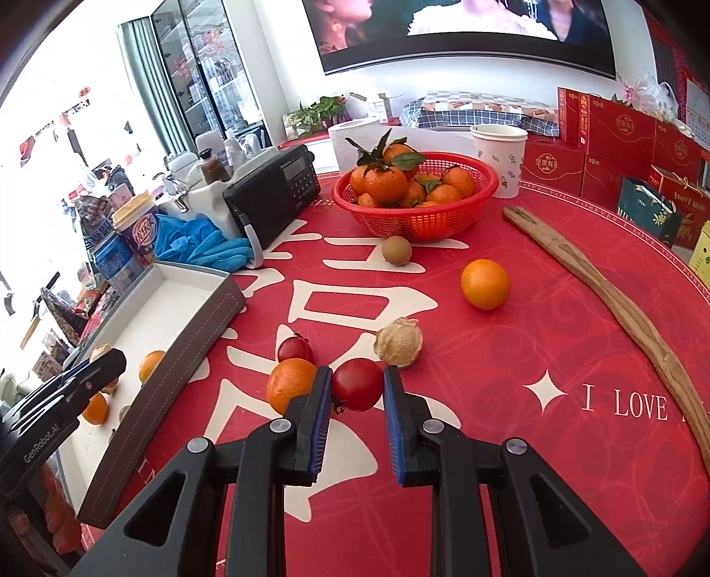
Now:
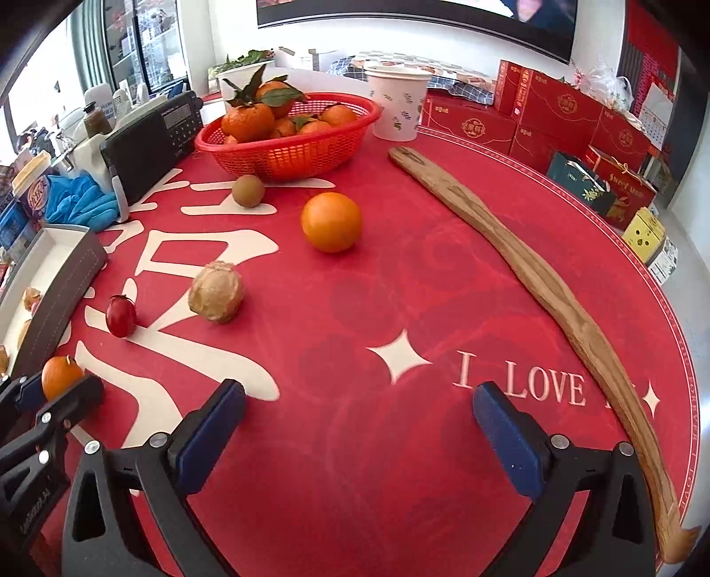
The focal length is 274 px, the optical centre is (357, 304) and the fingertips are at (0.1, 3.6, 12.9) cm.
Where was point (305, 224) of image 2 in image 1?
[466, 287]
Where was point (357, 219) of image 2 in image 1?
[507, 283]
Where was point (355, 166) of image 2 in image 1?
[480, 227]
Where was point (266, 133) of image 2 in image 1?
[401, 195]
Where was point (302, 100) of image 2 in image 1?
[422, 162]
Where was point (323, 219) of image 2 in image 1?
[481, 283]
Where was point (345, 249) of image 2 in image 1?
[496, 307]
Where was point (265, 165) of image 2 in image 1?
[409, 227]
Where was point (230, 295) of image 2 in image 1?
[418, 347]
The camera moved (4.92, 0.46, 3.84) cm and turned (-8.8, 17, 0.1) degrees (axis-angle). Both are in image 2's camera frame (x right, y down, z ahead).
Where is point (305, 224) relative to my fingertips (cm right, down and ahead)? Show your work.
Same point in image 1: (466, 287)
Lens distortion: too large to triangulate
Depth ≈ 14.6 cm
Right of the camera ≈ -2.9 cm
Down from the camera ≈ -4.4 cm
From the fingertips = (right, down, depth) - fingertips = (-2.9, -4.4, 14.6) - (0.1, 3.6, 12.9) = (-3.0, -8.0, 1.7) cm
Between the fingers? no
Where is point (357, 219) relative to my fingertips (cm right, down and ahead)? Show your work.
Same point in image 1: (507, 283)
Lens distortion: too large to triangulate
Depth ≈ 14.4 cm
Right of the camera = (x - centre x) · depth / focal length = (357 - 357) · 14.4 / 274 = 0.0 cm
Down from the camera = (y - centre y) · depth / focal length = (219 - 304) · 14.4 / 274 = -4.5 cm
From the fingertips = (right, down, depth) - fingertips = (0.0, -4.5, 14.4) - (0.1, 3.6, 12.9) = (-0.1, -8.1, 1.5) cm
Between the fingers? no
